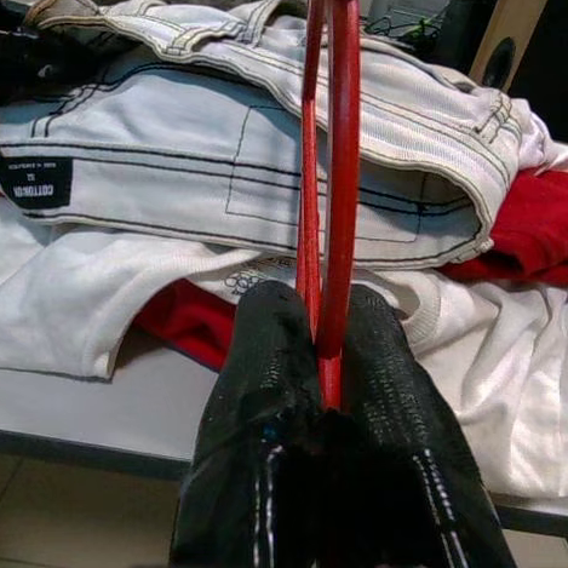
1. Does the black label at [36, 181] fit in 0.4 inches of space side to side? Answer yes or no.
no
